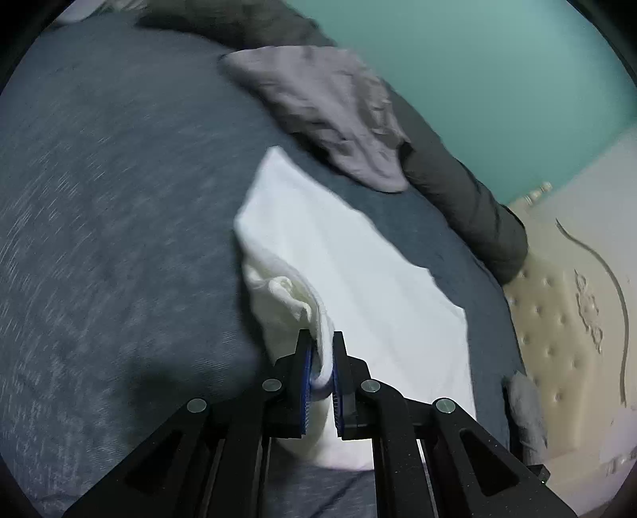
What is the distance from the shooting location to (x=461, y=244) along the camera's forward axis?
2.584 ft

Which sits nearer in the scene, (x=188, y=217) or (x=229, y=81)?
(x=188, y=217)

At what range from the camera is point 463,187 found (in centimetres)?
72.7

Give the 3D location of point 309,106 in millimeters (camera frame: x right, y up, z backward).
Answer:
(-15, 258, -322)

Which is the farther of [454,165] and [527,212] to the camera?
[527,212]

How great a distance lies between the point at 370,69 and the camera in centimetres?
46.2

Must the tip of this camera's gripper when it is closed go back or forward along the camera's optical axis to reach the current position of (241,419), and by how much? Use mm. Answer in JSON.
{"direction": "back", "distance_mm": 72}

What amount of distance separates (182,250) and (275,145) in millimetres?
230

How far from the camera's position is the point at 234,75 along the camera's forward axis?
33.8 cm

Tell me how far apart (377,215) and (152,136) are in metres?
0.38

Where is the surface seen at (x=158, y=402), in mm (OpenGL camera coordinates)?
(-103, -83, -117)

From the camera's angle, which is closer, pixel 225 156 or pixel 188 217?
pixel 188 217

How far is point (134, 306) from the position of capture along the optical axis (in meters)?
0.13

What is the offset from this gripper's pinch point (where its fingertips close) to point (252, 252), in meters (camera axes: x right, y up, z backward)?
(-0.052, 0.050, -0.056)

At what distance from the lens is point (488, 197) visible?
79.4 cm

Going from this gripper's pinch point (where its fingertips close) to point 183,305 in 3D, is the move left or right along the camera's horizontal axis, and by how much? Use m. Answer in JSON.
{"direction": "left", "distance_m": 0.098}

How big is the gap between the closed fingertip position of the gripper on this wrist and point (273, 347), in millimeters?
56

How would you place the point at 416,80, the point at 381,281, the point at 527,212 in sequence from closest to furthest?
the point at 381,281
the point at 416,80
the point at 527,212

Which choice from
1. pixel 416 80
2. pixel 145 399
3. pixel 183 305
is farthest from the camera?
pixel 416 80

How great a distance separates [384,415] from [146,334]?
15.2 cm

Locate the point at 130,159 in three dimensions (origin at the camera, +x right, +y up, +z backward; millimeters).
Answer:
(-180, 108, -165)

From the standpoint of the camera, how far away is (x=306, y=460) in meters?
0.15

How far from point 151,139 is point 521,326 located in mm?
1257

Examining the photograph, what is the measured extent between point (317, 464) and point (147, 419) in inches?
5.34

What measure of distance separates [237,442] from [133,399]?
117mm

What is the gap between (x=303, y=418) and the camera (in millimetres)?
65

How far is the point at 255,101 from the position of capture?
356mm
